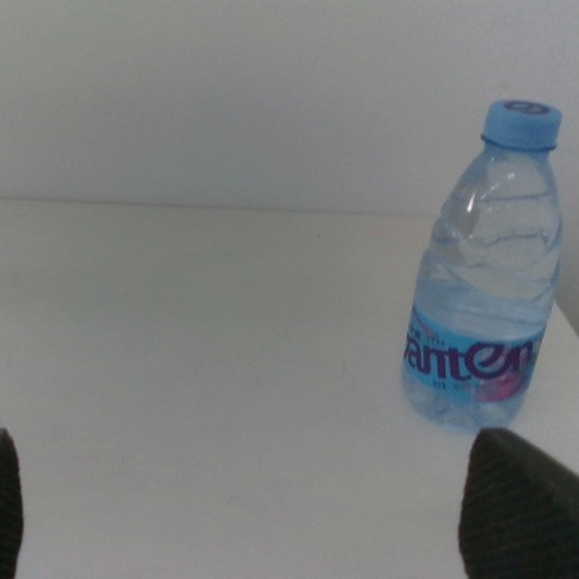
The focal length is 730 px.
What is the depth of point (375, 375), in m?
0.425
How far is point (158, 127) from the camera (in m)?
0.611
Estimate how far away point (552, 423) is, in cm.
39.1
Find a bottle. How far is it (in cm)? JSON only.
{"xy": [488, 267], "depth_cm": 34.7}
